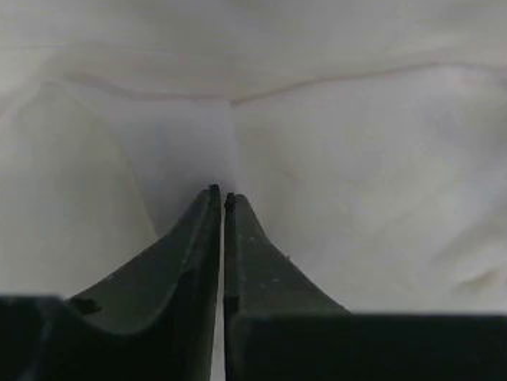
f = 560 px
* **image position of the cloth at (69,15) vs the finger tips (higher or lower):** Higher.
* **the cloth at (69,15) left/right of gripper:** Left.
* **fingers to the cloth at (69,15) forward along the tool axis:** 4 centimeters.
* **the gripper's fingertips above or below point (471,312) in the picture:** Above.
